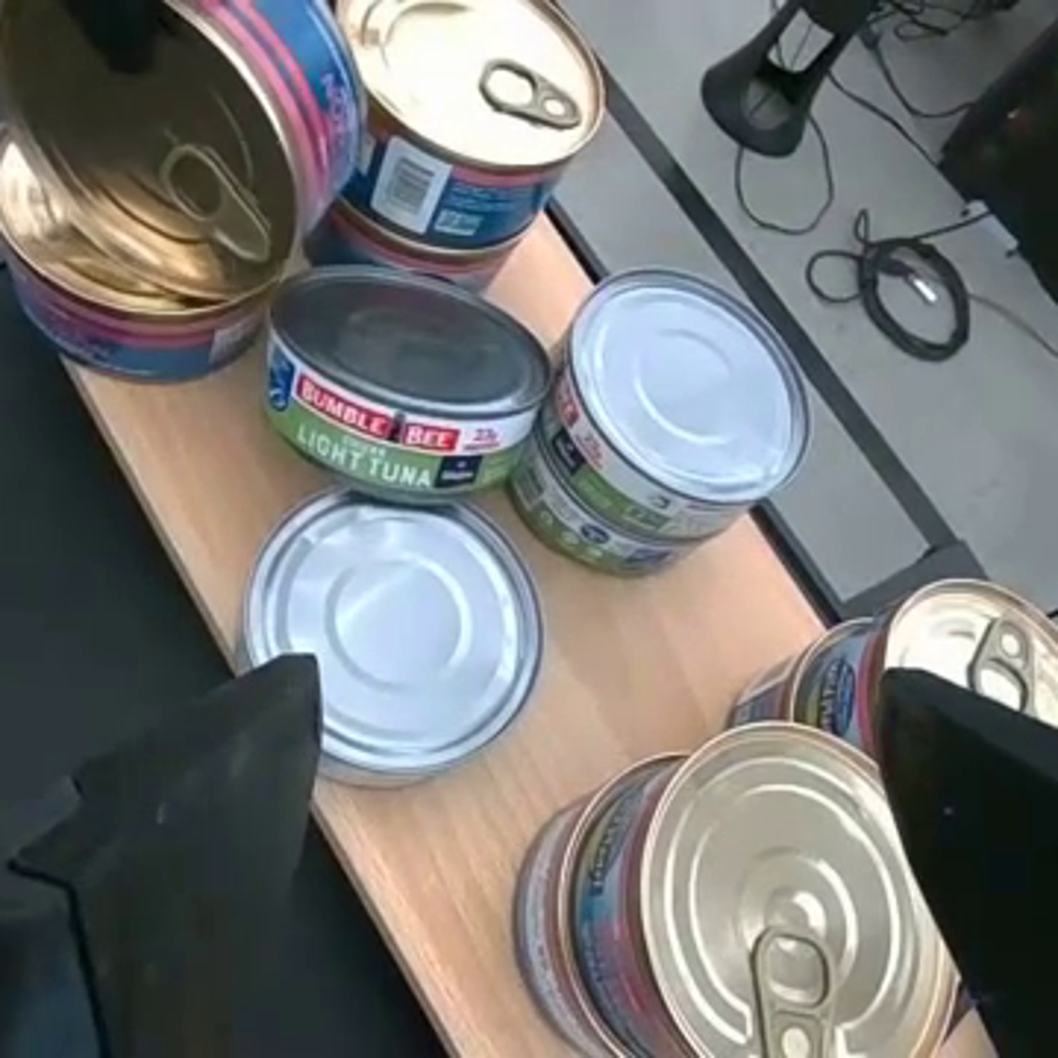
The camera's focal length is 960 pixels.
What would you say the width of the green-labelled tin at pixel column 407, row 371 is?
The green-labelled tin at pixel column 407, row 371 is approximately 7.8 cm in width.
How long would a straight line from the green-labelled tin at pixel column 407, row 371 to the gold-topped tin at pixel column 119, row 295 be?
The distance separating the green-labelled tin at pixel column 407, row 371 and the gold-topped tin at pixel column 119, row 295 is roughly 8.2 cm.
